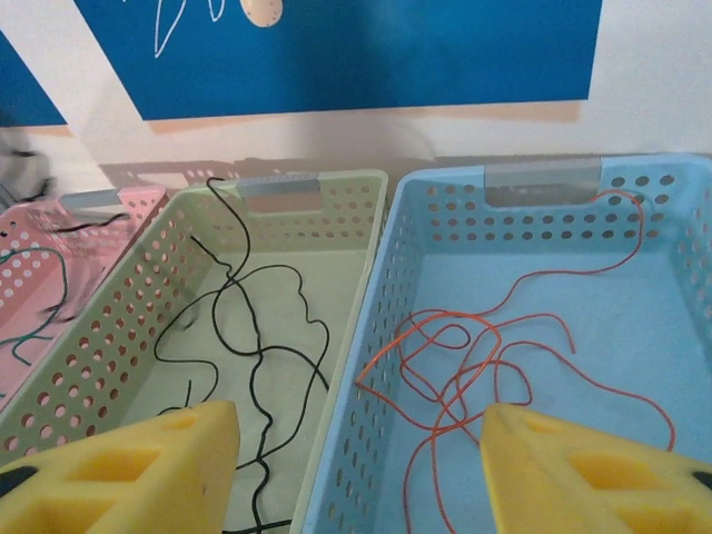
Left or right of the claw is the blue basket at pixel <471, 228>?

Right, judging by the image.

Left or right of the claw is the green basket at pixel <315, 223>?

Left, judging by the image.

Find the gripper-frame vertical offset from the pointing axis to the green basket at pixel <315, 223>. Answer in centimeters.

Move 7.4 centimeters down.

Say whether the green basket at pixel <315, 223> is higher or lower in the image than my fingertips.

The green basket at pixel <315, 223> is higher in the image.

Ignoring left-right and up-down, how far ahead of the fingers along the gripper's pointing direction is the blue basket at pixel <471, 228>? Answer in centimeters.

About 26.7 centimeters.

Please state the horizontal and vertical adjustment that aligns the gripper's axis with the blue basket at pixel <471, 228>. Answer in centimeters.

Move 9.2 centimeters right and 6.1 centimeters down.

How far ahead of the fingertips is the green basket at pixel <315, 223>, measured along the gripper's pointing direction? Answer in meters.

Estimated 0.313 meters.

